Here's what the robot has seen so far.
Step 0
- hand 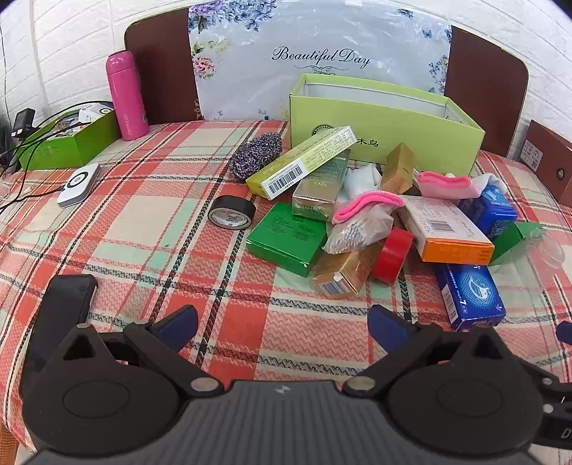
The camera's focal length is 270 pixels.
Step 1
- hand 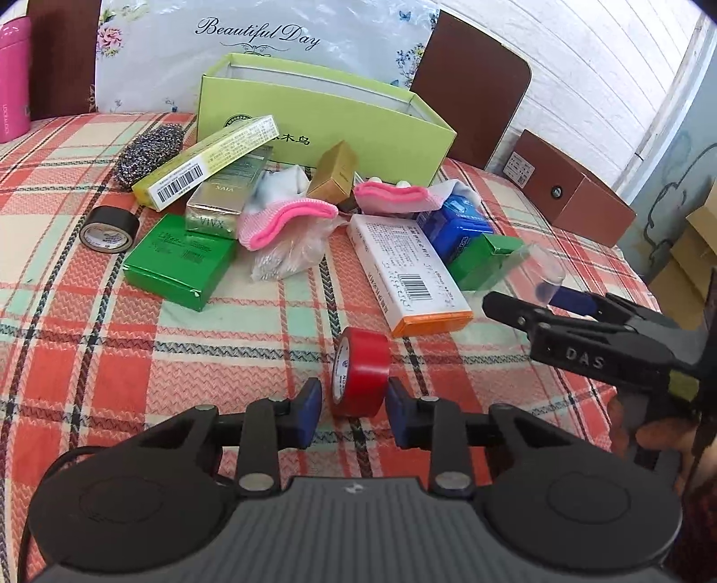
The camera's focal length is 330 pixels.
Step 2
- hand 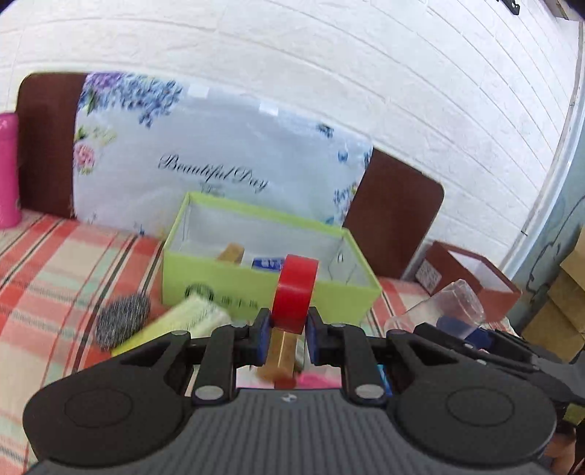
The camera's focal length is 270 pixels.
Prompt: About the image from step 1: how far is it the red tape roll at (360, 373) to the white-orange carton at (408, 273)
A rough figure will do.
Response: ~124 mm

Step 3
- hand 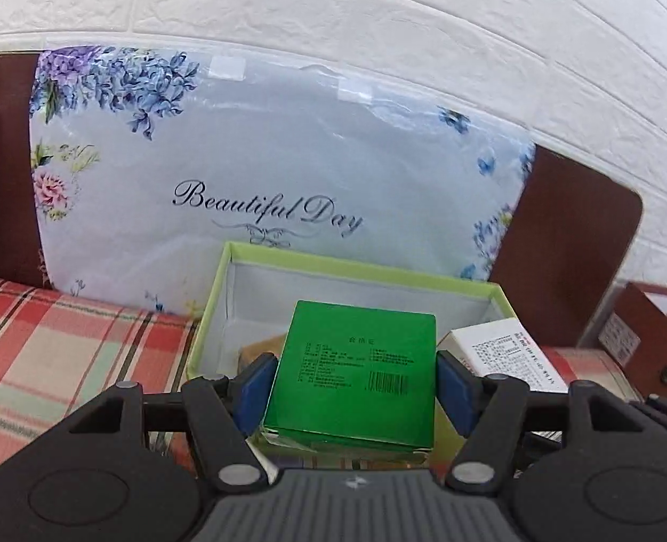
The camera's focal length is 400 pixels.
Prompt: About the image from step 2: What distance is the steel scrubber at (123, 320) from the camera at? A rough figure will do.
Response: ~234 mm

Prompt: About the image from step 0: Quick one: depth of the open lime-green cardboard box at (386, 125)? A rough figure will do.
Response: ~303 mm

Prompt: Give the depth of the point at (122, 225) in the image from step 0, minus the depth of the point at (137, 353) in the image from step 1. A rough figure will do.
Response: 113 mm

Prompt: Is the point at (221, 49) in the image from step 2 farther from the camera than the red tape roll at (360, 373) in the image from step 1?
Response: Yes

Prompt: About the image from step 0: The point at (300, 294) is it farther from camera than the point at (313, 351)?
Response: Yes

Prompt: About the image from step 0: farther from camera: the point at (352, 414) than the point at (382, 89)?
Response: No

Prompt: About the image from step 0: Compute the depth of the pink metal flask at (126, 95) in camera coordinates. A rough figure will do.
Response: ~403 mm

